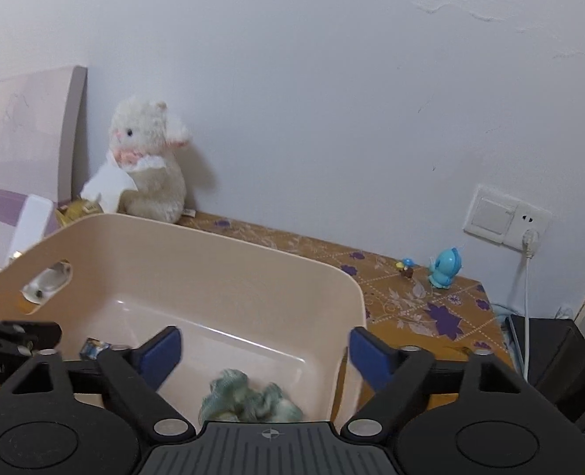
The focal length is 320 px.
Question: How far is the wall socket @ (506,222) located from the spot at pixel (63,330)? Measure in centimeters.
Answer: 68.6 centimeters

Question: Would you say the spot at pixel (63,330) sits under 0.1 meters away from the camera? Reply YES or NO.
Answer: NO

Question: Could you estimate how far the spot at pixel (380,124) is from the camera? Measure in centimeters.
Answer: 49.6 centimeters

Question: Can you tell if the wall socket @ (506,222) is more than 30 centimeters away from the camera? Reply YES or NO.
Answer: YES

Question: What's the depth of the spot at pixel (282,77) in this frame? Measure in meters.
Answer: 0.493 meters

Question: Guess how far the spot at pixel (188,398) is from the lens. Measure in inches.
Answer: 10.6 inches

